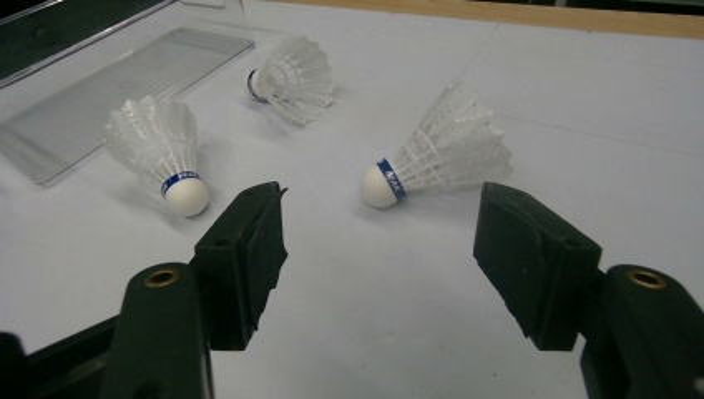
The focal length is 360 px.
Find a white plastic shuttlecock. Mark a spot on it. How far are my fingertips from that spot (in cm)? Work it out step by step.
Where the fingertips would meet: at (379, 220), depth ≈ 11.2 cm
White plastic shuttlecock: at (150, 128), depth ≈ 23.1 cm
Ahead = object depth - fingertip depth = 23.1 - 11.2 = 11.9 cm
Right of the fingertips ≈ -13.8 cm
Down from the fingertips ≈ -5.2 cm
Total distance = √(ahead² + right² + down²) = √(11.9² + (-13.8)² + (-5.2)²) = 18.9 cm
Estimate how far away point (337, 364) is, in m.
0.161
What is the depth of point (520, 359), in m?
0.152
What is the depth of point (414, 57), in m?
0.340
